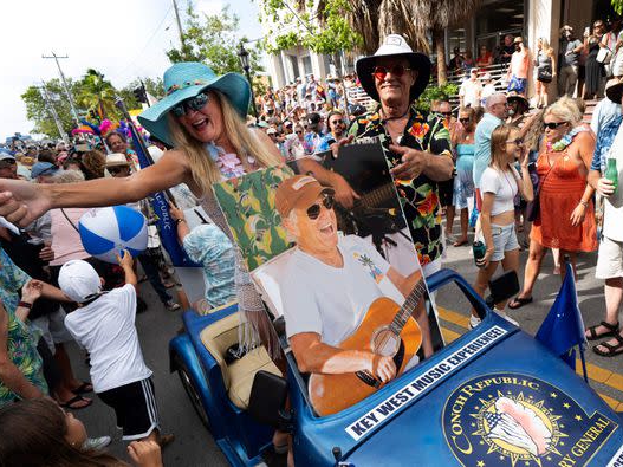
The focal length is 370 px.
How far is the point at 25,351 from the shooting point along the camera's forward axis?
2.62 meters

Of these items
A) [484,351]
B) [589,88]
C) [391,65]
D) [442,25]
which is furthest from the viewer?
[442,25]

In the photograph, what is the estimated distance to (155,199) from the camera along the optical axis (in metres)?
4.29

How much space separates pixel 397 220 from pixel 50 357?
326cm

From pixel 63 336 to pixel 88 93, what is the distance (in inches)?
1731

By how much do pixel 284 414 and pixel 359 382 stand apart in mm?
354

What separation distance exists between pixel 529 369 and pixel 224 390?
176 cm

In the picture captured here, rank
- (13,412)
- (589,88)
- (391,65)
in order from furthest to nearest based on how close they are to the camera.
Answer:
(589,88) > (391,65) > (13,412)

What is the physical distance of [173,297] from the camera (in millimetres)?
6014

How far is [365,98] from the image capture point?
18267 mm

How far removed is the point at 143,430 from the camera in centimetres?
265

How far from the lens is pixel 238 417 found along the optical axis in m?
2.35

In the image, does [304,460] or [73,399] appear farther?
[73,399]

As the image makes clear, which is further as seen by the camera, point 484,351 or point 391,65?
point 391,65

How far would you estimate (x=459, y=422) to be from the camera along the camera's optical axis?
4.61 feet

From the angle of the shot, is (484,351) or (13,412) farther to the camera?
(484,351)

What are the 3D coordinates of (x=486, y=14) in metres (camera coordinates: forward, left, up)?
(15.15, -7.21, 9.01)

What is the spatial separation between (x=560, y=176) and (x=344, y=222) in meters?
3.17

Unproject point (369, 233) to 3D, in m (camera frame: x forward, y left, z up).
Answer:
(1.71, -0.27, 0.00)

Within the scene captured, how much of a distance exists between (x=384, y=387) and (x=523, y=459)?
535 mm

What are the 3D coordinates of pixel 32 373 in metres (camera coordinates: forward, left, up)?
(2.66, 1.99, -0.99)

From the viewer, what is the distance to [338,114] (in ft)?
23.9

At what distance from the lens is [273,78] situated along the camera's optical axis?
3495 cm
